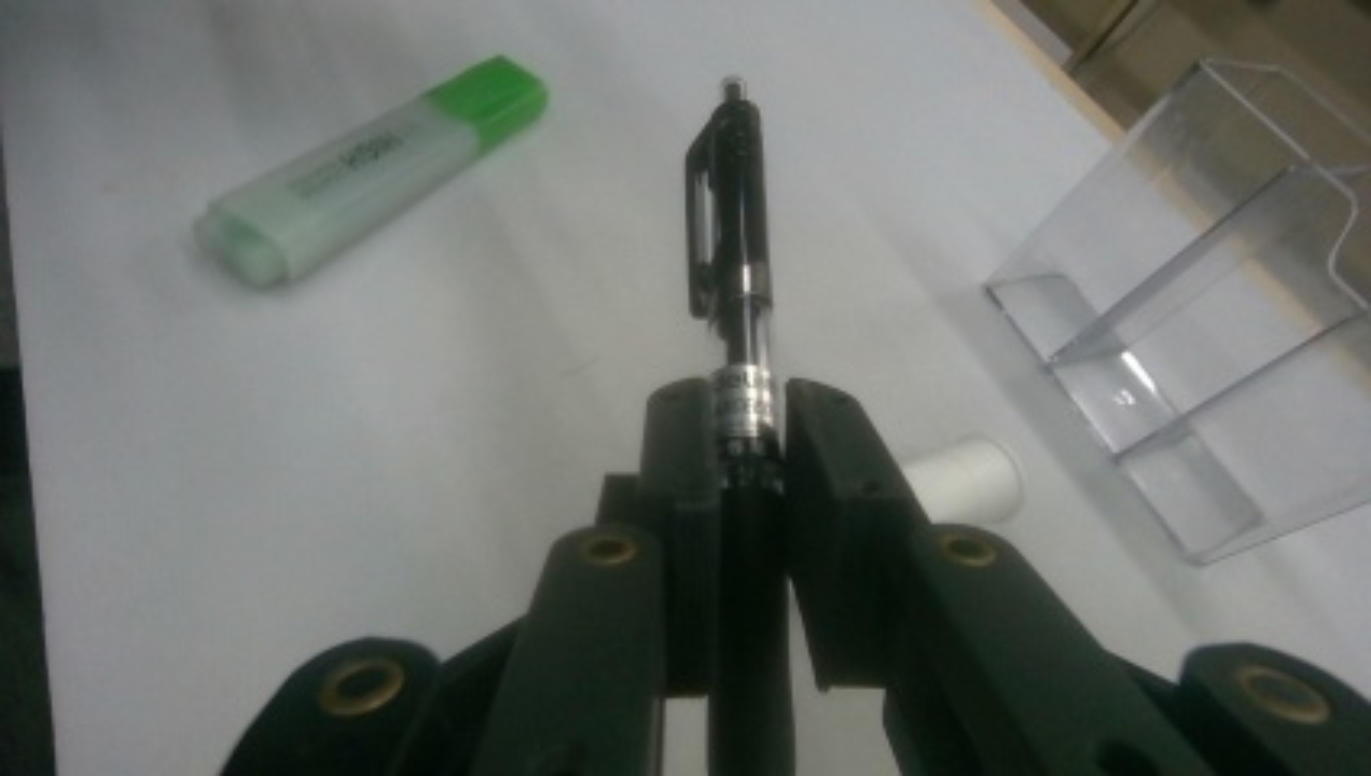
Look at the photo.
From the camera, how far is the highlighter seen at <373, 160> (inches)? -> 7.5 in
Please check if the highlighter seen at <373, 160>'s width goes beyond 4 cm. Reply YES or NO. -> NO
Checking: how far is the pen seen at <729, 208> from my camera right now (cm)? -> 11.4 cm
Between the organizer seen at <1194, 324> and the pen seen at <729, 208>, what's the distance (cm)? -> 18.4 cm
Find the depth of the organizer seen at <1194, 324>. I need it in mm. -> 218 mm
